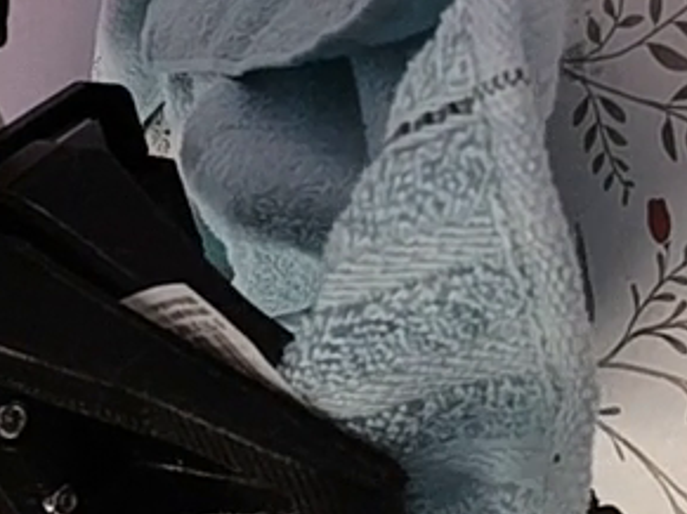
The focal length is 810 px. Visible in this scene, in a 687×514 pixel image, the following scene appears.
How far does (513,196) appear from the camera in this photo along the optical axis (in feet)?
0.27

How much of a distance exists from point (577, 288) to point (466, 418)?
0.02 metres

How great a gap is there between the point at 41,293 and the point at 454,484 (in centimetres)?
6.3

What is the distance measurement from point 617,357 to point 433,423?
9.1 cm

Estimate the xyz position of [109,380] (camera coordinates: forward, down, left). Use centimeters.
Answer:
(10.4, 1.7, 3.1)

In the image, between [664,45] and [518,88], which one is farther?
[664,45]

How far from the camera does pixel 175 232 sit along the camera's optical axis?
12.5cm

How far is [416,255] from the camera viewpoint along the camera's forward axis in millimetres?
90

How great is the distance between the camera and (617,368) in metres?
0.17

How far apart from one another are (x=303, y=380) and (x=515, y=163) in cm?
4.0

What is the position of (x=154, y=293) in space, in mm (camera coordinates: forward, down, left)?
(109, 5, 26)

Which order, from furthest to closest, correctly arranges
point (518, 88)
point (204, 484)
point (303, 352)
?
point (204, 484) → point (303, 352) → point (518, 88)

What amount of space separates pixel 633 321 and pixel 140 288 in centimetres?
10.7

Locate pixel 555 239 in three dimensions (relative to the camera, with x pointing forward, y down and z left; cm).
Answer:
(8.0, -0.2, -2.2)

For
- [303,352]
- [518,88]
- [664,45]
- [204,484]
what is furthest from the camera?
[664,45]

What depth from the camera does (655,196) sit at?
162 mm

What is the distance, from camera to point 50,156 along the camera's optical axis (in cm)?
13.3

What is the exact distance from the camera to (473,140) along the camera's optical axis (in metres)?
0.08

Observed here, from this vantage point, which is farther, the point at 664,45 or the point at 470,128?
the point at 664,45

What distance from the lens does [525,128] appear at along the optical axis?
0.08 m

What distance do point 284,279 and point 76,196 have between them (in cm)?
11.1

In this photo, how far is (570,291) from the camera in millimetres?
80

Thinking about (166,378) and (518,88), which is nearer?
(518,88)
